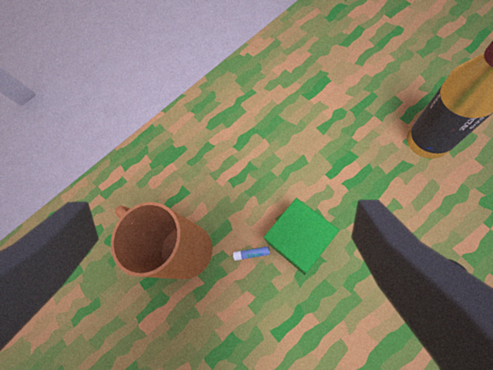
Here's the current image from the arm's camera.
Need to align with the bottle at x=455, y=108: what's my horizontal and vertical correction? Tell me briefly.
Shift it 0.207 meters right and 0.009 meters up.
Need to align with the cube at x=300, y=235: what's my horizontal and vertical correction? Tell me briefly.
Shift it 0.065 meters right and 0.115 meters down.
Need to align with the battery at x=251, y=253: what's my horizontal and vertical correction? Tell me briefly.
Shift it 0.014 meters right and 0.163 meters down.
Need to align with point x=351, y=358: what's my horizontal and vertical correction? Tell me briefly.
Shift it 0.120 meters right and 0.235 meters down.
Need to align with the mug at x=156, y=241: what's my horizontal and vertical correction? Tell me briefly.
Shift it 0.104 meters left and 0.158 meters down.
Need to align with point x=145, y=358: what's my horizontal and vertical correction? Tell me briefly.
Shift it 0.111 meters left and 0.268 meters down.
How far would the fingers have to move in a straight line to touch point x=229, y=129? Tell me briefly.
My estimate: 0.322 meters.
